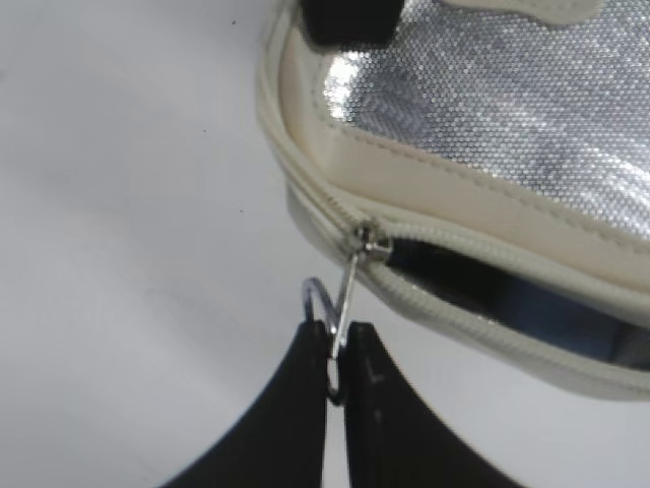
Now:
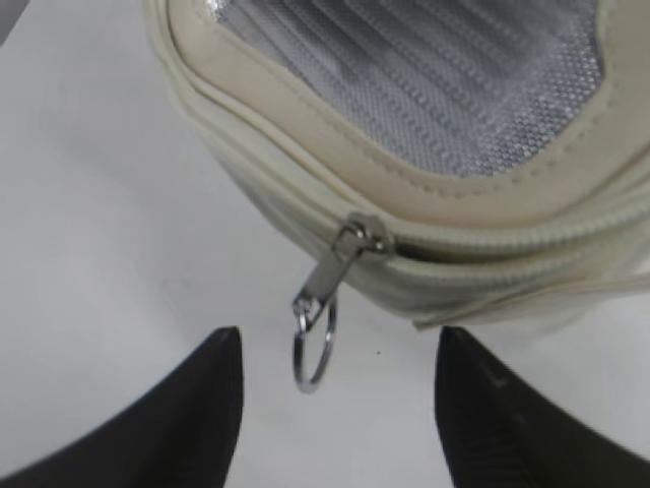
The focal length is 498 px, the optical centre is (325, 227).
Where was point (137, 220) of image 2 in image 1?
[112, 224]
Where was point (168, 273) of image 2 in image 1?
[155, 280]
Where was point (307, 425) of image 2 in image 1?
hidden
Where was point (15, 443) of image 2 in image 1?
[5, 460]
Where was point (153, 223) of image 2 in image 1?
[132, 227]
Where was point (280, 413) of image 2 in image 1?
hidden
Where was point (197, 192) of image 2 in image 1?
[178, 194]
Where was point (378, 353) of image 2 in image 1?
hidden
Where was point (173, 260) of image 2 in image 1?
[159, 266]
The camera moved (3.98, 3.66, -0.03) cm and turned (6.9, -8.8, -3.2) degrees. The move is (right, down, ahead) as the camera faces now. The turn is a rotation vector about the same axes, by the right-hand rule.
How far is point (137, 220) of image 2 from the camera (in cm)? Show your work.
In image 1: (112, 224)
Lens distortion: small
With the camera's turn undone = (112, 224) rotated by (-6.9, 8.8, 3.2) degrees = (196, 274)
Disparity in x = 196 - 137 = 59 px
Pixels from centre = 196 - 325 = -129 px
Depth = (focal length * move right - pixels from centre * move ahead) / disparity = (498 * 3.98 - (-129) * (-0.03)) / 59 = (1982.04 - 3.87) / 59 = 1978.17 / 59 = 33.5 cm
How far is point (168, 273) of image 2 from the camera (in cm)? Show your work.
In image 1: (155, 280)
Lens distortion: small
With the camera's turn undone = (155, 280) rotated by (-6.9, 8.8, 3.2) degrees = (230, 331)
Disparity in x = 230 - 168 = 62 px
Pixels from centre = 230 - 325 = -95 px
Depth = (focal length * move right - pixels from centre * move ahead) / disparity = (498 * 3.98 - (-95) * (-0.03)) / 62 = (1982.04 - 2.85) / 62 = 1979.19 / 62 = 31.9 cm
